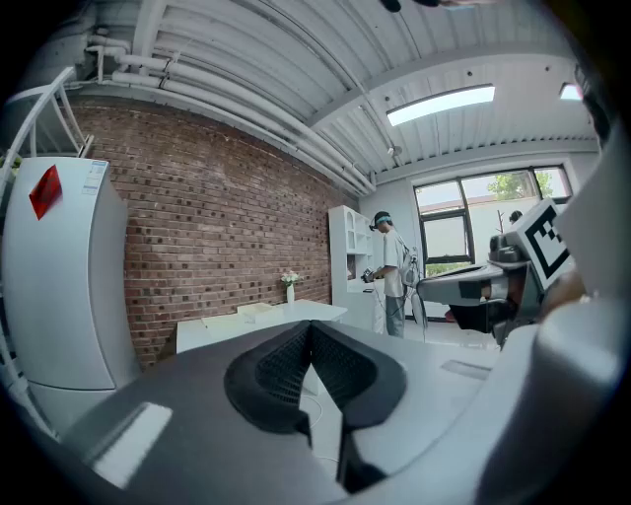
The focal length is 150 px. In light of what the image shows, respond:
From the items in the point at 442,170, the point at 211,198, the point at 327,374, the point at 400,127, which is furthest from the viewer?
the point at 442,170

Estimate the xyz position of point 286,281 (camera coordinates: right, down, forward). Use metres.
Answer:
(-0.258, 0.298, 1.405)

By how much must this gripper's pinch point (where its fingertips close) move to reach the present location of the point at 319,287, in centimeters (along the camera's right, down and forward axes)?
(8.2, 43.2, 181.7)

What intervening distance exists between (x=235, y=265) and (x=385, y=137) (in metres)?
2.575

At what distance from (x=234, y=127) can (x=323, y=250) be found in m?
1.807

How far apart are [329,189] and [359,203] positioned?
3.533 feet

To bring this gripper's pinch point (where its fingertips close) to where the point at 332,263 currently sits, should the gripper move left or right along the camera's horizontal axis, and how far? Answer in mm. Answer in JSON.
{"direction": "right", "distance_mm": 260}

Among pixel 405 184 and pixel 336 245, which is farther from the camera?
pixel 405 184

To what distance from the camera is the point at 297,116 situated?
4.784 feet

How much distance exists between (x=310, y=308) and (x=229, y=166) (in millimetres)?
1494

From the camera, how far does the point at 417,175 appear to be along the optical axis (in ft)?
7.550

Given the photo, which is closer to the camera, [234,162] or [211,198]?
[211,198]

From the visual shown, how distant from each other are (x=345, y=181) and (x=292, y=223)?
1.400 metres

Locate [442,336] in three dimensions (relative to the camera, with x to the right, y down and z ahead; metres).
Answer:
(1.929, 1.289, 1.624)

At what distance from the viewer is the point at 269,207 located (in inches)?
57.01

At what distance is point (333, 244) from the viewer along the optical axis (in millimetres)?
2014

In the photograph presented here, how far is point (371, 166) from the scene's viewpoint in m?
2.520

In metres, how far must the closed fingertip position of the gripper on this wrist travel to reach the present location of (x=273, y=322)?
1.012

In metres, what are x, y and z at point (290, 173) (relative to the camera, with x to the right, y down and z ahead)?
(-0.278, -0.952, 1.689)

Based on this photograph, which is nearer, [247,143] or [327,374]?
[327,374]

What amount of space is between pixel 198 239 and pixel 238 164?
78.3 centimetres

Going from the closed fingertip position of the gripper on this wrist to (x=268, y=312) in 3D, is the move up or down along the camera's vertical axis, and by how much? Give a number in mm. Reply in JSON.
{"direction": "down", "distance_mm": 385}

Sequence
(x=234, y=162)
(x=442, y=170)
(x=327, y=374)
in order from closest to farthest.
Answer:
(x=327, y=374) < (x=234, y=162) < (x=442, y=170)

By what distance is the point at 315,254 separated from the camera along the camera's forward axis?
6.242ft

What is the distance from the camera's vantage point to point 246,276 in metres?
1.227

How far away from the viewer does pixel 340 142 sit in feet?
6.232

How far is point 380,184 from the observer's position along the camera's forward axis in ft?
9.193
